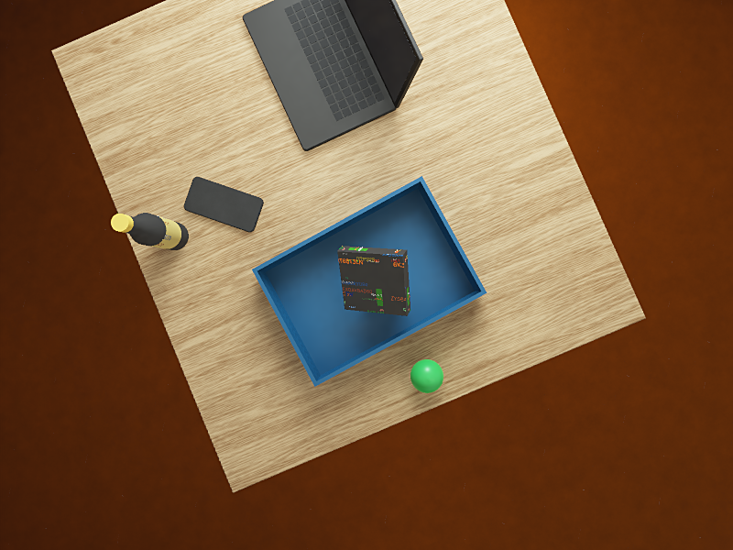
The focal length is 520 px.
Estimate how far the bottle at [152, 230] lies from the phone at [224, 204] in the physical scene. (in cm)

approx. 18.5 centimeters

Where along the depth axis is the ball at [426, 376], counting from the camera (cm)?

approx. 100.8 centimeters

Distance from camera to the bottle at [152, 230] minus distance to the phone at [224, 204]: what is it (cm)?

approx. -14.8 centimeters

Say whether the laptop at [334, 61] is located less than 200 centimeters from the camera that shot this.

yes

